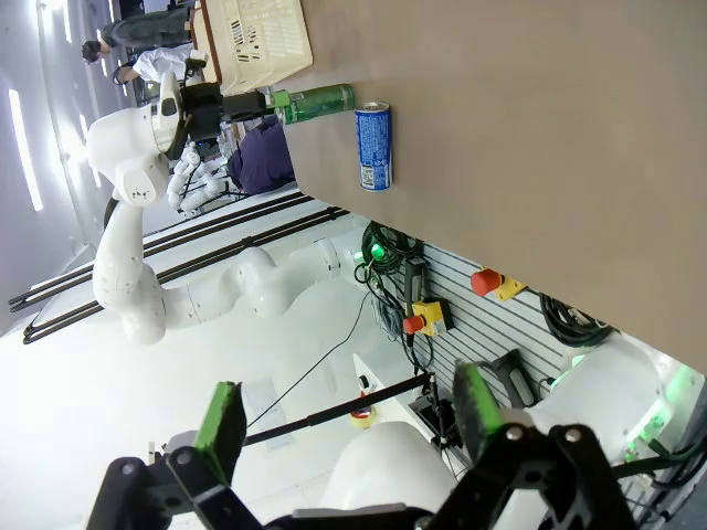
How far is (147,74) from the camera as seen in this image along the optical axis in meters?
2.922

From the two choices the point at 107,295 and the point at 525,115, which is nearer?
the point at 525,115

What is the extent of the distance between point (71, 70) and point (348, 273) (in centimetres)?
505.9

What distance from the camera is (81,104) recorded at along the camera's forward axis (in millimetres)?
3961

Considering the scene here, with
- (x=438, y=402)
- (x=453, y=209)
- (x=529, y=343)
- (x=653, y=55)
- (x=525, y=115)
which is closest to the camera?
(x=653, y=55)

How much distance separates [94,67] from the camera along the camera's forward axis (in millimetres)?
4572

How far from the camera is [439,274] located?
0.882 metres

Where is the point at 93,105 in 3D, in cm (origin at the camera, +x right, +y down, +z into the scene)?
(-367.7, -238.3, 447.7)

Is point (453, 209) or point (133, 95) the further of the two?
point (133, 95)

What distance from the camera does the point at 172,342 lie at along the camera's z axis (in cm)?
165.1

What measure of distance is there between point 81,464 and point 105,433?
0.766 ft

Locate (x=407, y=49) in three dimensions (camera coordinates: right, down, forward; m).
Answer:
(0.073, -0.298, 0.470)

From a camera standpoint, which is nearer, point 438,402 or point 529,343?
point 529,343

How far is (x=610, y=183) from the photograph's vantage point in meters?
0.283

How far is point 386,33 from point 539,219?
0.343 m

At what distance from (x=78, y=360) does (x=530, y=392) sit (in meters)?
1.800

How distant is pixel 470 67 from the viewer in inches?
15.10

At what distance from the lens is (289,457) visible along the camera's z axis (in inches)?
67.80

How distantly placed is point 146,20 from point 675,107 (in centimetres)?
321.3

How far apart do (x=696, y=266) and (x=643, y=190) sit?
75 millimetres

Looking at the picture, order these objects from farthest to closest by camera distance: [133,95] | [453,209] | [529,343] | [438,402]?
[133,95], [438,402], [529,343], [453,209]

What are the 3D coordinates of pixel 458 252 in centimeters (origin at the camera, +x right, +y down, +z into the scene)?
(14.8, -2.9, 53.9)

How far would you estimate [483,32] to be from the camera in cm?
34.3
